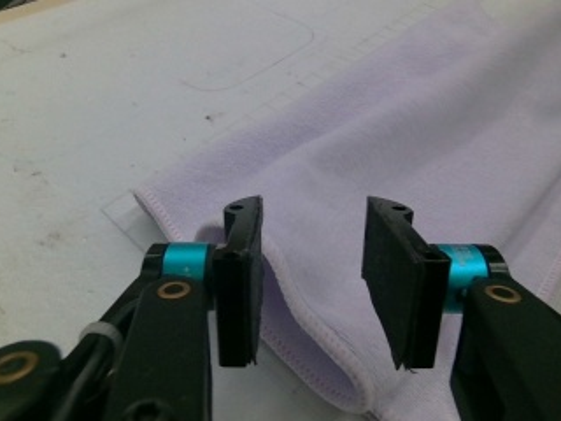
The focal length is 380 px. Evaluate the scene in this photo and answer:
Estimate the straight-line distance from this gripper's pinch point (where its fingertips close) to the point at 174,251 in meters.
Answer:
0.044

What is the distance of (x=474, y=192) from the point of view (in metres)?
0.230

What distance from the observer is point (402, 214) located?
0.096m

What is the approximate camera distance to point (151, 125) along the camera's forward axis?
26.1 centimetres

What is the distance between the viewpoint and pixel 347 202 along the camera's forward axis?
21.9 cm

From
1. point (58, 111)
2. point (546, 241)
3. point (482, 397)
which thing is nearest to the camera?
point (482, 397)

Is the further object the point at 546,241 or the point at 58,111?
the point at 58,111

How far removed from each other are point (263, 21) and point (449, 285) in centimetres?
36.3

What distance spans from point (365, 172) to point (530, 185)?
10.3 cm

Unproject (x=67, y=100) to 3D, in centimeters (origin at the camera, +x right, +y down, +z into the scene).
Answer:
(-15.7, -8.1, 27.5)

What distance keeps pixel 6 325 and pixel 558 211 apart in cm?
29.7

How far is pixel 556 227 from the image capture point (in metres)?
0.216

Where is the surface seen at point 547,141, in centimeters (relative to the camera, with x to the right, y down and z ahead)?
(18.5, -4.8, 26.3)

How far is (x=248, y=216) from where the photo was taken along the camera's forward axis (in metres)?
0.092

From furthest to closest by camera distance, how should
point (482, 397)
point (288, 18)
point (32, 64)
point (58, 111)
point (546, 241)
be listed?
1. point (288, 18)
2. point (32, 64)
3. point (58, 111)
4. point (546, 241)
5. point (482, 397)

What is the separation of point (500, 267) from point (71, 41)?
0.380m

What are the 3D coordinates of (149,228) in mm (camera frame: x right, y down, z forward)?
(-71, 10, 204)

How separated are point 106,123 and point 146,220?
96mm

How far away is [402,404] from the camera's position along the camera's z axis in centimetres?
14.9

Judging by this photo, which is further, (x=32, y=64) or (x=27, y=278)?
(x=32, y=64)

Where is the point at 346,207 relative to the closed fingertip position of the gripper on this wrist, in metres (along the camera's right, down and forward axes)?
(0.028, -0.008, 0.104)

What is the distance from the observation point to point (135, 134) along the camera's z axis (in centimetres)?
25.4

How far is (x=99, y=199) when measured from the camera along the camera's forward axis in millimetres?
216

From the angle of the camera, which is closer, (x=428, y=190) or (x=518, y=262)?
(x=518, y=262)

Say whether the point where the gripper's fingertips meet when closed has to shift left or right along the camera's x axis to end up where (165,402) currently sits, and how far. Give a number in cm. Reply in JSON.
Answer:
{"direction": "left", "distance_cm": 2.4}

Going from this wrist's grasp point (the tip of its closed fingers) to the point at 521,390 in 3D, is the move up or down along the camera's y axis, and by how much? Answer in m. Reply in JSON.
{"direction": "down", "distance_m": 0.018}

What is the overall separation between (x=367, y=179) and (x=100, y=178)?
0.161m
